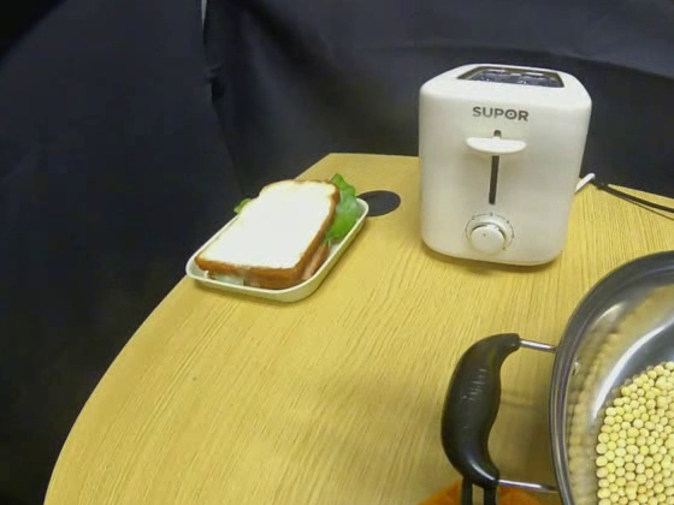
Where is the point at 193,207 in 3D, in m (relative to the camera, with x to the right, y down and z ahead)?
(-0.257, -0.096, 0.640)

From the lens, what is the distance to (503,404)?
0.595 ft

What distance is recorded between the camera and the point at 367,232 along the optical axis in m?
0.35

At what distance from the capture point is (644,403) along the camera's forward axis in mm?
145

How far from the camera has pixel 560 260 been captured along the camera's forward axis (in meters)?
0.27

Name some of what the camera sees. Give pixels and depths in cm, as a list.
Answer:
- white toaster (504, 179): 22.9 cm
- tray (291, 292): 28.0 cm

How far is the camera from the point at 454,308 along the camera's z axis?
25.2 cm

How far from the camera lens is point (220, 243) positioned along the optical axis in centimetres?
31.7

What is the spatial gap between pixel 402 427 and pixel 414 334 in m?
0.07

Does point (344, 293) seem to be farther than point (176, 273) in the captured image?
No

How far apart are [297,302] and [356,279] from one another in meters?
0.05

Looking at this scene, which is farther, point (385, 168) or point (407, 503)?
point (385, 168)

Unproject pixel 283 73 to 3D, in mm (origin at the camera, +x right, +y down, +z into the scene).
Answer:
(-115, -322, 559)

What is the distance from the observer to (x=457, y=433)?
0.12 metres

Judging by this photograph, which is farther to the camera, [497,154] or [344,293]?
[344,293]

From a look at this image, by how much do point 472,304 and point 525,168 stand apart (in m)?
0.11

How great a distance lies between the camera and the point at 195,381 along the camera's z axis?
247 millimetres

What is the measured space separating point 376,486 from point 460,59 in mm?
540
